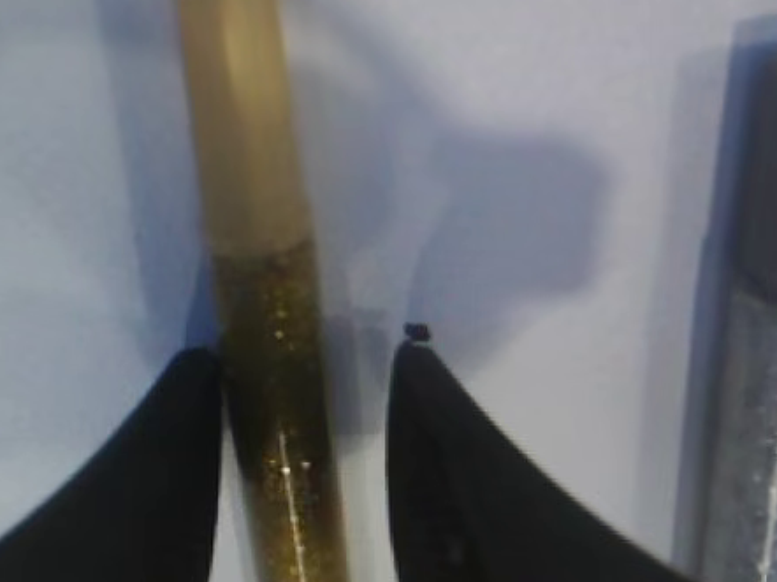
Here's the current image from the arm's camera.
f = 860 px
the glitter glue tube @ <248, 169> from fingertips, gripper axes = 0.7 centimeters to the left, 3.7 centimeters up and 0.3 centimeters back
